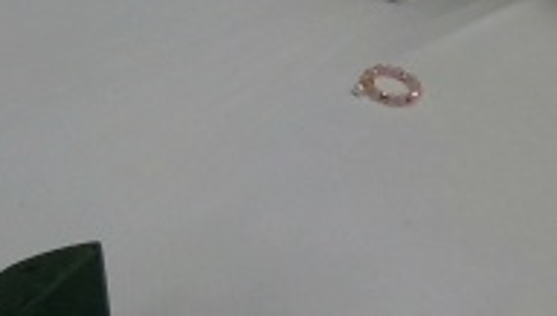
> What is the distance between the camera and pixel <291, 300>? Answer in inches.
~7.5in
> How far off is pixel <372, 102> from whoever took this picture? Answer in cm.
~27.3cm
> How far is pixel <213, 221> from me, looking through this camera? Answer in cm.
~21.1cm
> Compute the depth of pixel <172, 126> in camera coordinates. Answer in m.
~0.246m
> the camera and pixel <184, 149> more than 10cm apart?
yes
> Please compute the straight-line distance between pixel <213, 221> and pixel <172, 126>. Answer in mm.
~51mm
